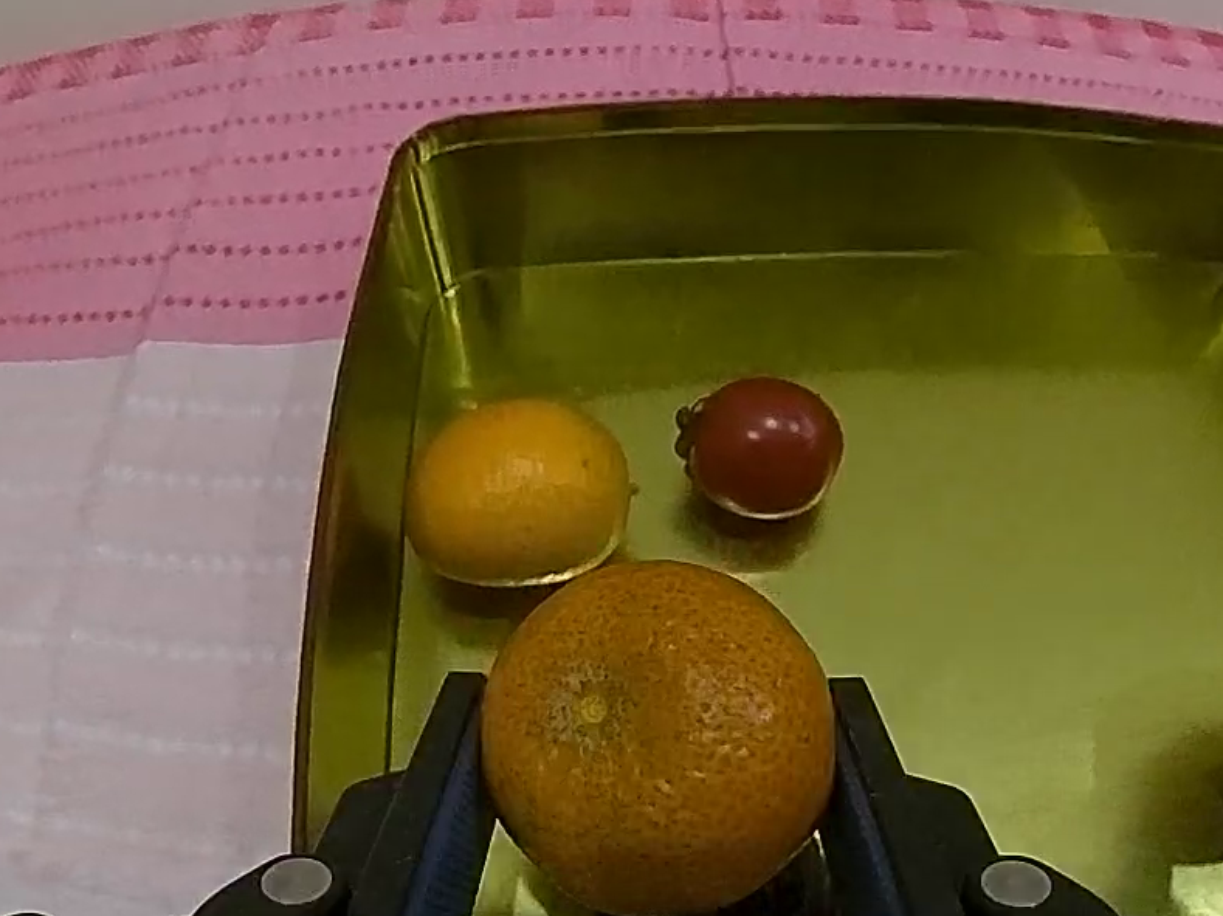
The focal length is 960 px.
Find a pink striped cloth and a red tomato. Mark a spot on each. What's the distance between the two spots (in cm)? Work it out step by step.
Pink striped cloth: at (955, 39), depth: about 28.9 cm
Red tomato: at (764, 442), depth: about 17.6 cm
Offset in the image plane: about 15.9 cm
Depth offset = 28.9 - 17.6 = 11.3 cm
Distance = sqrt(offset in the image plane^2 + depth offset^2) = sqrt(15.9^2 + 11.3^2) = 19.5 cm
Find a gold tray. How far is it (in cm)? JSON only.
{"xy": [955, 132], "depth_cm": 20.0}
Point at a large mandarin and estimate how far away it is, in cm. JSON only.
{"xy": [654, 736], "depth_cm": 9.3}
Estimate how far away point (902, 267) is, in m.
0.23
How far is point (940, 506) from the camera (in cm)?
19.5
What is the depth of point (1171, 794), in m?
0.16
